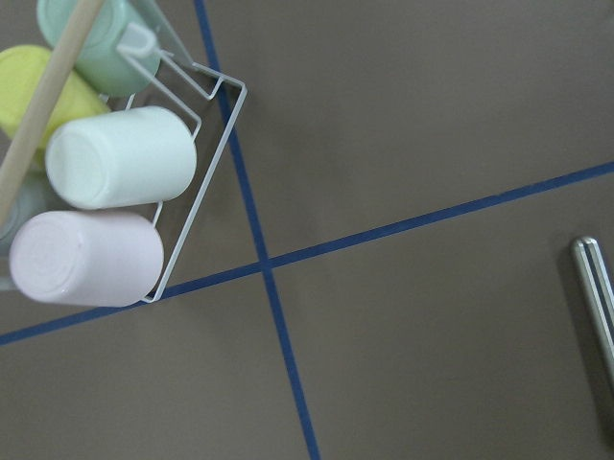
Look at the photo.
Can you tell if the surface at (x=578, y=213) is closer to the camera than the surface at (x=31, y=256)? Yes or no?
No
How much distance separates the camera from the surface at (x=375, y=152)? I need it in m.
0.440 m
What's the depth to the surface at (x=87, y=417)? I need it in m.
0.437 m
